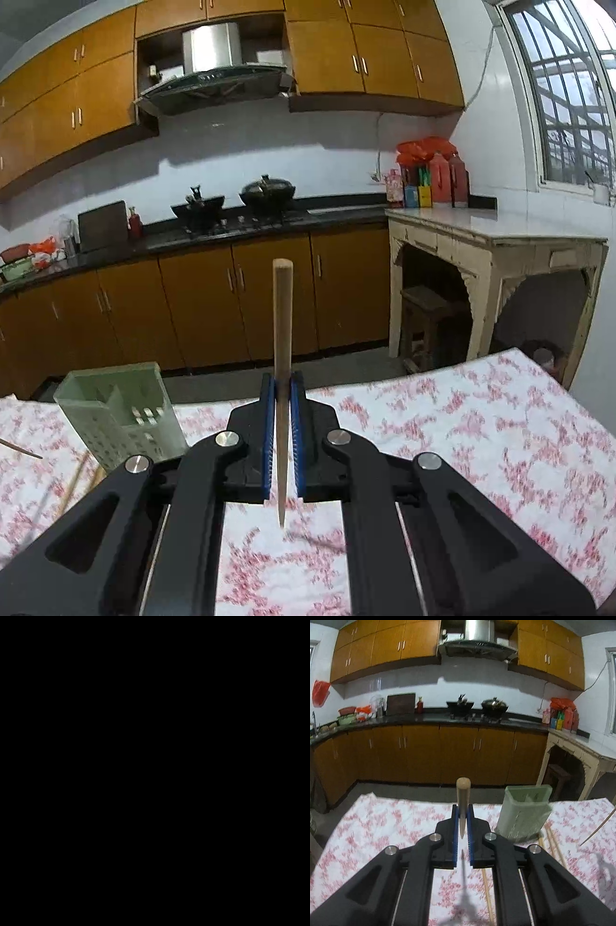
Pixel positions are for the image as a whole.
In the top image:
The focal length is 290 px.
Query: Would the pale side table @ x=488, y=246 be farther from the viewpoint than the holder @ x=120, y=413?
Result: yep
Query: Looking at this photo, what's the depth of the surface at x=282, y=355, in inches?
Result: 4.4 in
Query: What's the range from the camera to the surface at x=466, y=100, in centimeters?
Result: 133.9 cm
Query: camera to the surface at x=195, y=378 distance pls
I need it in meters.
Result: 1.539 m
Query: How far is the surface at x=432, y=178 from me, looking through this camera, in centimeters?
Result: 158.6 cm
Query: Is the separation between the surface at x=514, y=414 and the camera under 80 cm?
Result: yep
